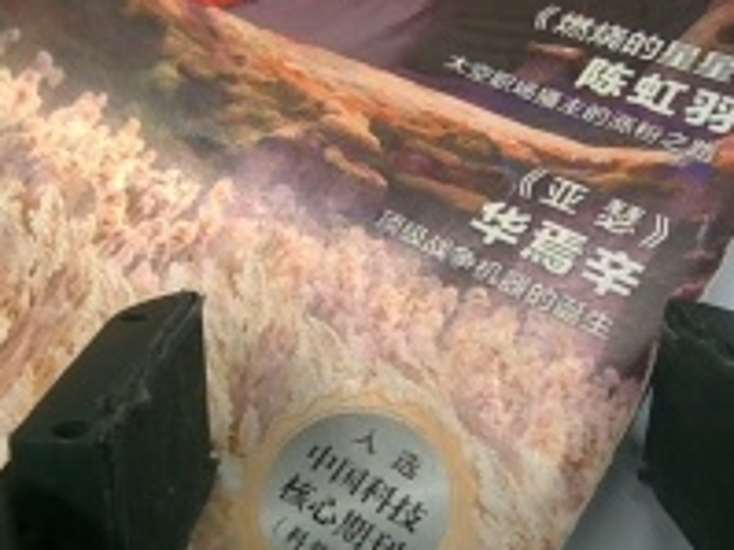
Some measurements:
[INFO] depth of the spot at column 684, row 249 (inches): 4
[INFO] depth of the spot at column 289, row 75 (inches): 5
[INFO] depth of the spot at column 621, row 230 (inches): 4
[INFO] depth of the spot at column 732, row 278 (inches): 5
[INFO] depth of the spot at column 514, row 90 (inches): 5
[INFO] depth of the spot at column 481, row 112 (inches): 5
